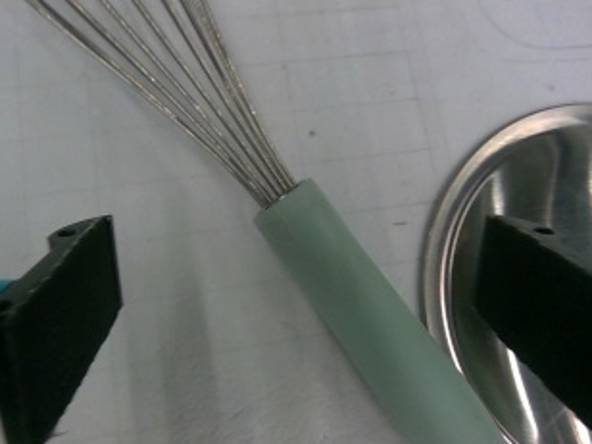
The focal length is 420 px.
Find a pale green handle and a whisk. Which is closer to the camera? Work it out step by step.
Pale green handle: at (429, 400), depth ~ 11.7 cm
Whisk: at (148, 31), depth ~ 15.1 cm
Comparison: 11.7 < 15.1
Answer: pale green handle
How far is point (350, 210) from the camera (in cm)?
14.7
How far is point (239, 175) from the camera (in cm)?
14.5
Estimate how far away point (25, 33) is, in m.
0.147
